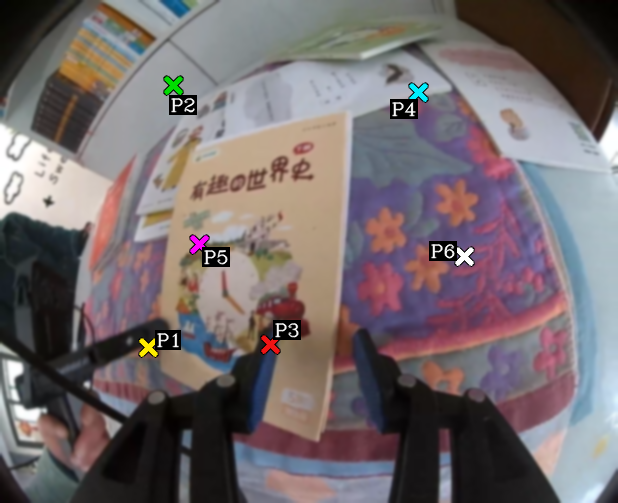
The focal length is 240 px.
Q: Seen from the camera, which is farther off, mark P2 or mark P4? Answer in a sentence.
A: Mark P2 is more distant.
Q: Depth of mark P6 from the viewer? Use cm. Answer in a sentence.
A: Its depth is about 10.7 centimetres.
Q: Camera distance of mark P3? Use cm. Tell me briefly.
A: Estimated at 9.6 centimetres.
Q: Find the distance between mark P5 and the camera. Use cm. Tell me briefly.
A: Approximately 16.7 centimetres.
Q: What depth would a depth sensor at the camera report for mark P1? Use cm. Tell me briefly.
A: Estimated at 20.0 centimetres.
